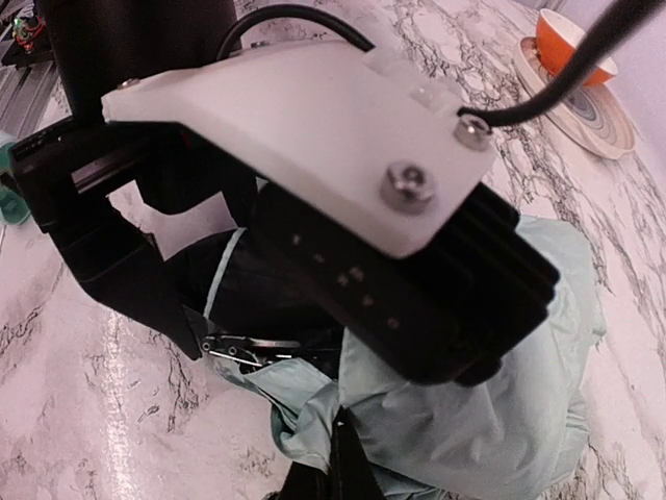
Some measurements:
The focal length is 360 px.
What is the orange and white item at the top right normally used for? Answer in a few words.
Holding food

Report the depth value at point column 501, row 476.
It's roughly 0.088 m from the lens.

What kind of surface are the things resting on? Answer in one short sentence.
They are on a white surface with a dark-veined marble pattern.

Give me the depth of the spot at column 489, row 417.
That's 0.089 m.

Is point column 549, row 400 located more distant from the camera compared to point column 266, row 449? Answer yes or no.
no

Next: point column 439, row 73 or point column 106, row 70, which is closer to the camera?
Point column 106, row 70 is the nearer one.

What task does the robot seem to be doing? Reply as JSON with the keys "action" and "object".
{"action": "handling", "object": "pale blue-green fabric item"}

